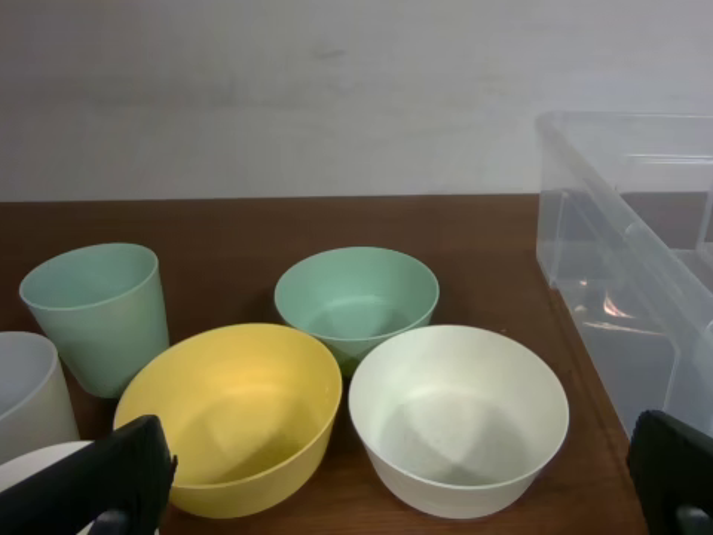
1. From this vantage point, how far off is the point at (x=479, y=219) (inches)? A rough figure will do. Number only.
22
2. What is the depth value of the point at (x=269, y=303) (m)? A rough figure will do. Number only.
0.43
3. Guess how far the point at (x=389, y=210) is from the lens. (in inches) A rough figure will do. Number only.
23
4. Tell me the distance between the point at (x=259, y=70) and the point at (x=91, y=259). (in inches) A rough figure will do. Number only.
12
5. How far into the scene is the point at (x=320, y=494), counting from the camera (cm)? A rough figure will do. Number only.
27
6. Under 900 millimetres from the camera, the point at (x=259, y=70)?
Yes
